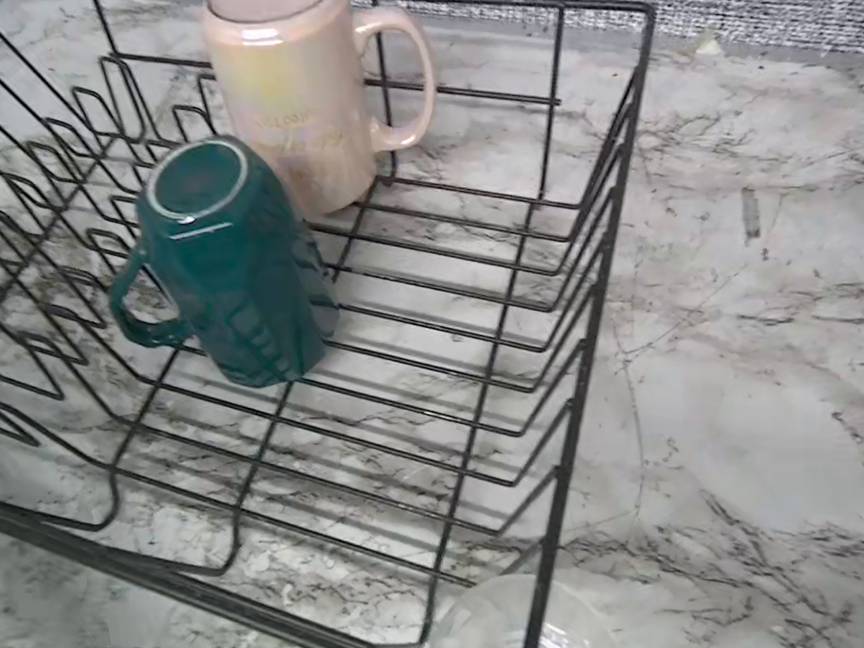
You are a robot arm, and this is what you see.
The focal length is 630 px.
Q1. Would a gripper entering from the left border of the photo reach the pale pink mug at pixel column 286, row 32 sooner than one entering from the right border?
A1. Yes.

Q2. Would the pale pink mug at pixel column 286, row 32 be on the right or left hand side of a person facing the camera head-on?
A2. Right.

